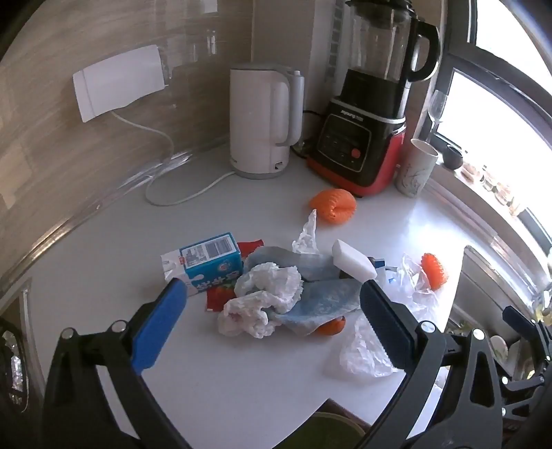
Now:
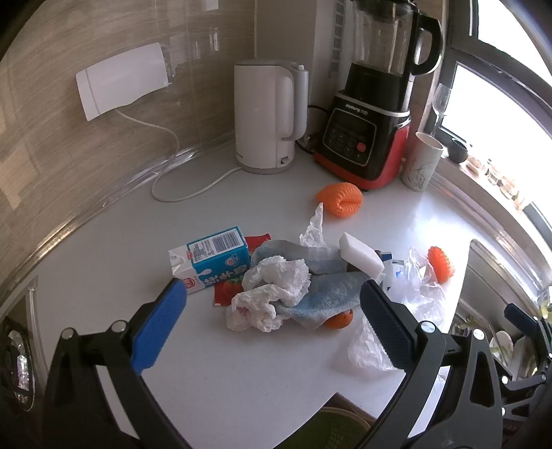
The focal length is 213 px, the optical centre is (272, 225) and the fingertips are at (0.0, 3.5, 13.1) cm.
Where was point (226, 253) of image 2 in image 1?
[219, 259]
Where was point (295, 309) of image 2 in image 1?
[287, 315]
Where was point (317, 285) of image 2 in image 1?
[309, 292]
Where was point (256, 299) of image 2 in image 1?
[248, 305]
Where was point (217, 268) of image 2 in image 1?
[210, 274]
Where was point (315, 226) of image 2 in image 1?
[307, 232]
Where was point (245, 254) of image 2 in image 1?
[238, 260]
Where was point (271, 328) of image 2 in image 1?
[263, 334]
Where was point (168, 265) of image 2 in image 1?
[160, 270]
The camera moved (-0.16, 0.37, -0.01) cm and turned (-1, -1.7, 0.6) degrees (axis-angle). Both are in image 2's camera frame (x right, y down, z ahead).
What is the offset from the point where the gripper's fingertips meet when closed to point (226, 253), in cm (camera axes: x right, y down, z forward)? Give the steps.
In image 1: (219, 259)
Lens distortion: small
Without the rotation = (219, 259) rotated by (1, 1.7, -0.6) degrees = (226, 255)
Parallax in y = 255 − 253 = 2 px, too small to triangulate
Depth ≈ 26.2 cm
Right of the camera = (x − centre x) × depth / focal length = (226 − 272) × 26.2 / 213 = -5.7 cm
Down from the camera = (y − centre y) × depth / focal length = (253 − 225) × 26.2 / 213 = 3.4 cm
Offset = (right, down, depth) − fingertips = (-5.7, 3.4, 26.2) − (0.0, 3.5, 13.1) = (-5.7, -0.1, 13.1) cm
Would the fingertips close on that exact spot? no
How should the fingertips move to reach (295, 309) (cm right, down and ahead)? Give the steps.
In image 1: (287, 315)
Lens distortion: small
Without the rotation = (287, 315) rotated by (1, 1.7, -0.6) degrees = (294, 311)
Parallax in y = 311 − 309 = 2 px, too small to triangulate
Depth ≈ 24.1 cm
Right of the camera ≈ 2.9 cm
Down from the camera ≈ 10.0 cm
Offset = (right, down, depth) − fingertips = (2.9, 10.0, 24.1) − (0.0, 3.5, 13.1) = (2.9, 6.5, 11.0) cm
Would the fingertips close on that exact spot? no
